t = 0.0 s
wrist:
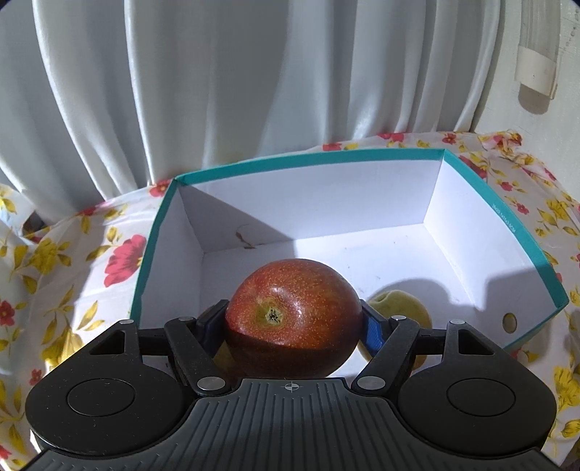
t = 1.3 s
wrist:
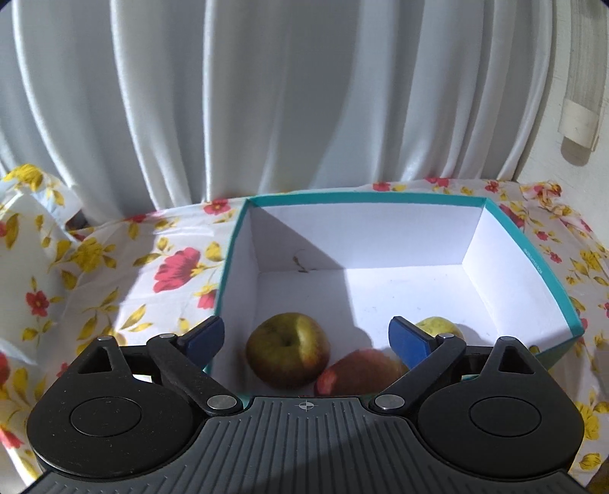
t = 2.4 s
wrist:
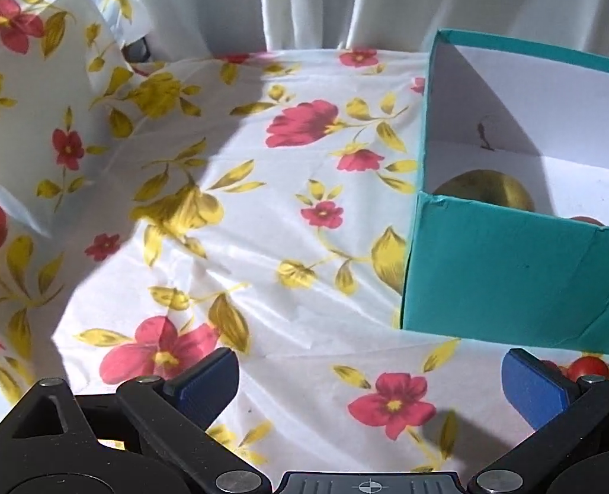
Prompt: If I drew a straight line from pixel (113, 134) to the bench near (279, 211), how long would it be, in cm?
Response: 21.4 centimeters

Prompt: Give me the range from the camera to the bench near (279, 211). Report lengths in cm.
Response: 33.0 centimeters

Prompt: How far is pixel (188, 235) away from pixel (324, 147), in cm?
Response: 14.1 centimeters

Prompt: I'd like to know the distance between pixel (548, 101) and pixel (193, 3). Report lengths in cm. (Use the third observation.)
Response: 41.2 centimeters

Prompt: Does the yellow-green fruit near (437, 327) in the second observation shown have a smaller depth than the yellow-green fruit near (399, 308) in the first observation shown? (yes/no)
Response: no

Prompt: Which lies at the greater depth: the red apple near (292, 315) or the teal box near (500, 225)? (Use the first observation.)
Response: the teal box

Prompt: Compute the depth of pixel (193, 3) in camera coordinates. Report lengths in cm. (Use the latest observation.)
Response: 46.7 centimeters

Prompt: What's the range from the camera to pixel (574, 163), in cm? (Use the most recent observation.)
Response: 34.1 centimeters

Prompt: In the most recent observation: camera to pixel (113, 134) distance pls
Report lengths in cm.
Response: 41.1 centimeters

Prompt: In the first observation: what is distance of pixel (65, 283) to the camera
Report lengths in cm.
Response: 28.4 centimeters

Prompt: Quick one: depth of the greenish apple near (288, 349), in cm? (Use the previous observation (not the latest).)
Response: 20.9 centimeters

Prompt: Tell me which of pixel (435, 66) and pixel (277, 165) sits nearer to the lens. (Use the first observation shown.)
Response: pixel (277, 165)

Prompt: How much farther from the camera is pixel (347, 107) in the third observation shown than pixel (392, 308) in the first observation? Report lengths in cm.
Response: 24.5 centimeters

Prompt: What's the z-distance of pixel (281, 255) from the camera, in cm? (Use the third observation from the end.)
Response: 29.8 centimeters

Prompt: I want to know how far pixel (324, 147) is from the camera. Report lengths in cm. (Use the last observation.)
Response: 38.1 centimeters

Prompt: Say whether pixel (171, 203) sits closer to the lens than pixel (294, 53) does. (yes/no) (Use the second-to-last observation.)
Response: no

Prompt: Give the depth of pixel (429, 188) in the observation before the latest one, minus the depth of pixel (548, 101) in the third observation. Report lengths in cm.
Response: 19.9 centimeters

